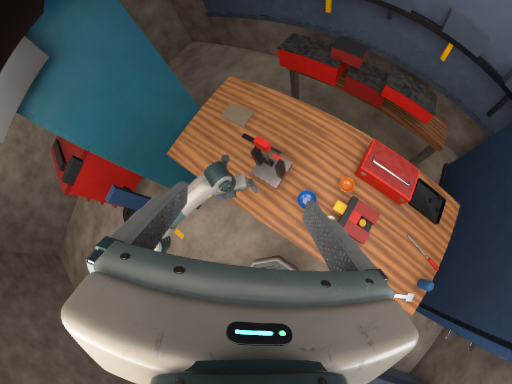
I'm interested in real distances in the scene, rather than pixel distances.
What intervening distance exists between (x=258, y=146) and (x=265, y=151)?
38 millimetres

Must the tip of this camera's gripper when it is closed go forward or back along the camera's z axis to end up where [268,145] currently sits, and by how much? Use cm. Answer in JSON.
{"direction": "forward", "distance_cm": 60.7}

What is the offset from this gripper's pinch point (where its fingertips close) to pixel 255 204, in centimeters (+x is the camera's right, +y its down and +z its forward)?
(0.7, 6.3, 95.3)

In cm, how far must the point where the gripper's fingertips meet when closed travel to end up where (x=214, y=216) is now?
195.7

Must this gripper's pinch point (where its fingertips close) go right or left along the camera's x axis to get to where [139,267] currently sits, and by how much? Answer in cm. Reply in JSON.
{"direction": "left", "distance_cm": 3.4}

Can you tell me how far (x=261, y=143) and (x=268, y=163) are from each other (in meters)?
0.220

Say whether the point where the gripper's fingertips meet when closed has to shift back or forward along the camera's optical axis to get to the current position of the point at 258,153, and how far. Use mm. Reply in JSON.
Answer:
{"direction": "forward", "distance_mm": 814}

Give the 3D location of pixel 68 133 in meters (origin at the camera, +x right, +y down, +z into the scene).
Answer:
(-1.015, -0.317, 0.678)

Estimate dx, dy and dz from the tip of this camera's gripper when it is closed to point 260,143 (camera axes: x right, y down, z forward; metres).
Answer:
(0.029, -0.217, 0.606)

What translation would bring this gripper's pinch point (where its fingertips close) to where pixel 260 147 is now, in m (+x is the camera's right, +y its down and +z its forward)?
(0.030, -0.207, 0.640)

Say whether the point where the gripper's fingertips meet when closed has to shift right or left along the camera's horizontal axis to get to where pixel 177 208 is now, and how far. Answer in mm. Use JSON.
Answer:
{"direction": "left", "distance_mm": 63}

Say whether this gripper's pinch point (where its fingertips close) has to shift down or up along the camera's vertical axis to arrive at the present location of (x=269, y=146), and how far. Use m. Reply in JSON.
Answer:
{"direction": "up", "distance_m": 0.208}

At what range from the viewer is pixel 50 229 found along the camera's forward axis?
2.287 metres

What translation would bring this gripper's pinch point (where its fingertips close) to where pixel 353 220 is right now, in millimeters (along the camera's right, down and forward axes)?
(550, 147, 779)

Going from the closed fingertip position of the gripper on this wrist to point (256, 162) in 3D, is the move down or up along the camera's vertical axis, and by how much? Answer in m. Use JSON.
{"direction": "up", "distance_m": 0.180}

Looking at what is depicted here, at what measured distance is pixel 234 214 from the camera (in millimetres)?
2057

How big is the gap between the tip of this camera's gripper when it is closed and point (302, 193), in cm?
92.5

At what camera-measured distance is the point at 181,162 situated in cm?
133.7

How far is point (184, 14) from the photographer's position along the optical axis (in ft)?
7.572
